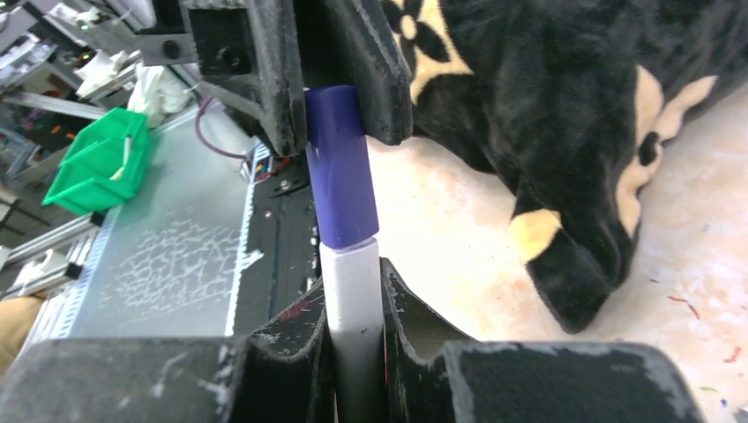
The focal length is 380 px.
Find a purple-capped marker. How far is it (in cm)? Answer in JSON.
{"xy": [336, 149], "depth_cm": 7.1}
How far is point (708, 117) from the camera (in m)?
0.351
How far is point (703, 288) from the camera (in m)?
0.285
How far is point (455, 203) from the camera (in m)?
0.426
